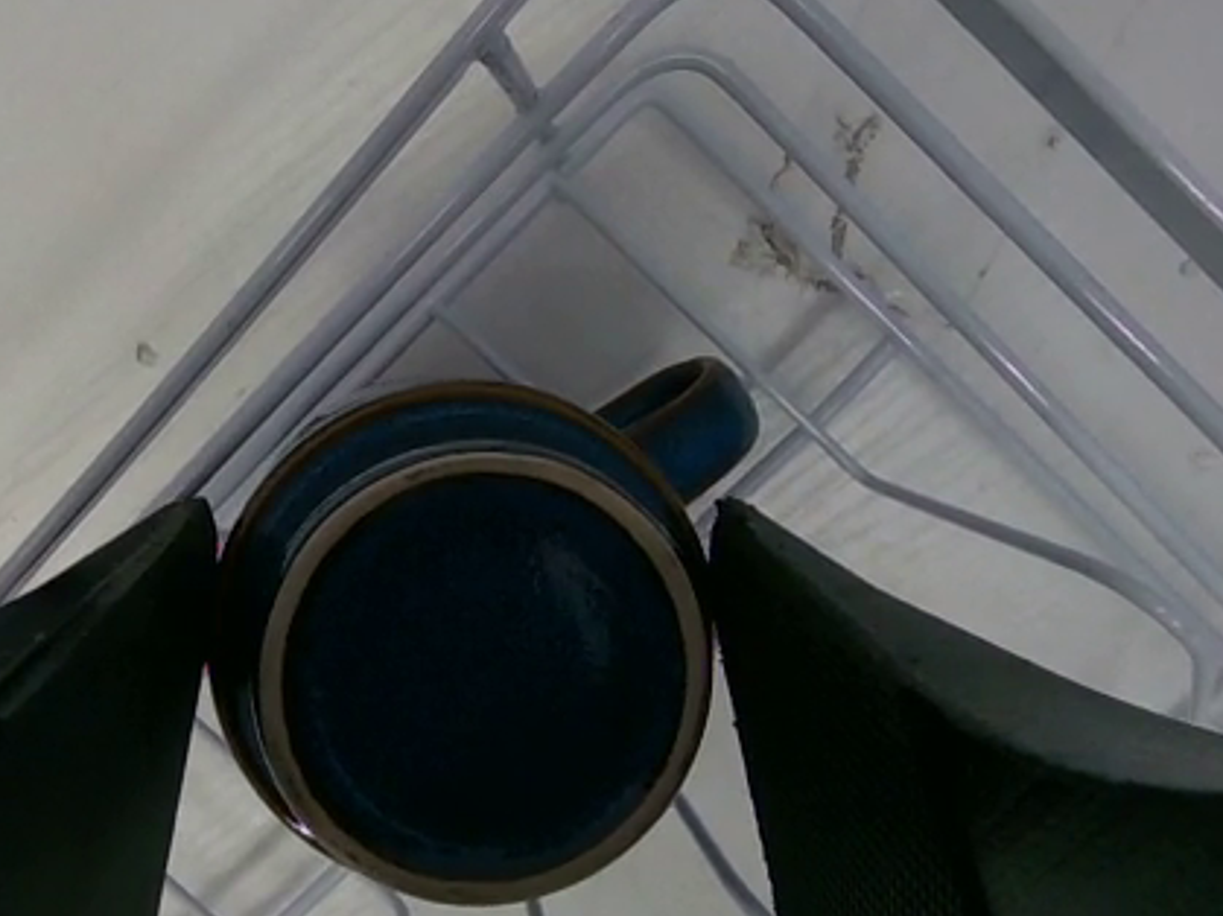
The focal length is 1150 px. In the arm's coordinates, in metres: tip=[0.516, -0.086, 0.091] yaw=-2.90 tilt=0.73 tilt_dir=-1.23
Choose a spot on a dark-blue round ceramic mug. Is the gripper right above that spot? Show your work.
Dark-blue round ceramic mug: pixel (459, 660)
Going straight down, the gripper lands at: (456, 512)
Error right in the picture ≈ 0.002 m
Error up in the picture ≈ -0.012 m
Picture right, in the arm's axes = (cos(yaw), sin(yaw)) = (cos(-2.90), sin(-2.90)) = (-0.971, -0.239)
Picture up, in the arm's axes = (-sin(yaw), cos(yaw)) = (0.239, -0.971)
Move = error right · picture right + error up · picture up = 0.002 · (-0.971, -0.239) + (-0.012) · (0.239, -0.971) = (-0.005, 0.011) m
New position = tip + move = (0.516, -0.086) + (-0.005, 0.011) = (0.511, -0.075) m
Length of the move = √((-0.005)² + 0.011²) = 0.012 m
Lined up (within 0.02 m)? 0.012 < 0.02, so yes
